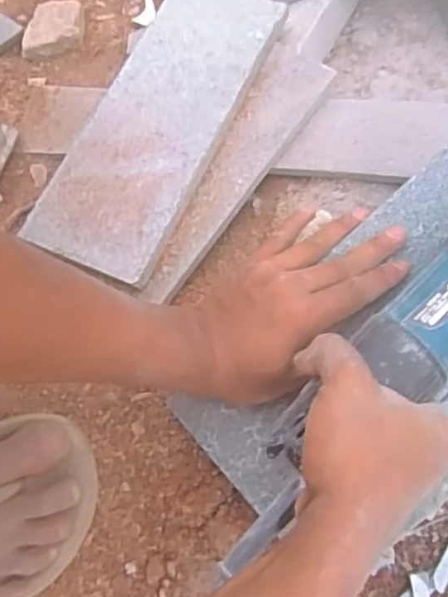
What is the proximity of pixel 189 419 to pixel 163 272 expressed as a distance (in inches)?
5.55

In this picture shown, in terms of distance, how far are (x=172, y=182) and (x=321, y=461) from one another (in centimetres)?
31.4

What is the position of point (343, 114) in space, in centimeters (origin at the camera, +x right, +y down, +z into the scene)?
(10.9, -16.8, 56.6)

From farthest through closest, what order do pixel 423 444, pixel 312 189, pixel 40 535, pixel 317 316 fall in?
pixel 312 189 → pixel 40 535 → pixel 317 316 → pixel 423 444

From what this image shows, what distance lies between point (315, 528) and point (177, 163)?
0.356m

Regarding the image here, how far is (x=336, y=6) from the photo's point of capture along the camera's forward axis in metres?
0.622

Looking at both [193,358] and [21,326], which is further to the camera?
[193,358]

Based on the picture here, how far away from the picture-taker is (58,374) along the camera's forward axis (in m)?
0.356

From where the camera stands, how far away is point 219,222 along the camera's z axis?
553mm

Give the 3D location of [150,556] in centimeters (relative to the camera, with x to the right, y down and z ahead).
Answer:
(-5.2, 18.6, 48.4)

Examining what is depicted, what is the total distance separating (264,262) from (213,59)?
247 millimetres

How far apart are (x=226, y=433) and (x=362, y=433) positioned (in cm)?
15.8

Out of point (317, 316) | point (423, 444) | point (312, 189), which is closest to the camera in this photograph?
point (423, 444)

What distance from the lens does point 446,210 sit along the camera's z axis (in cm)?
44.5

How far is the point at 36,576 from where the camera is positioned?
465 millimetres

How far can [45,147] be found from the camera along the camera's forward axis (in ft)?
2.111

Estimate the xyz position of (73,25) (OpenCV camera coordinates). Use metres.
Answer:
(-0.160, -0.293, 0.686)

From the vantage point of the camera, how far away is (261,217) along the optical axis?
0.577 metres

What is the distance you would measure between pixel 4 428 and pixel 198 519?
0.159m

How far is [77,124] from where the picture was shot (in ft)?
2.108

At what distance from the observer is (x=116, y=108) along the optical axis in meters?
0.599

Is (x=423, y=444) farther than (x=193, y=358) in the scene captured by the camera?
No

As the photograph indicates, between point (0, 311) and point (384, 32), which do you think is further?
point (384, 32)
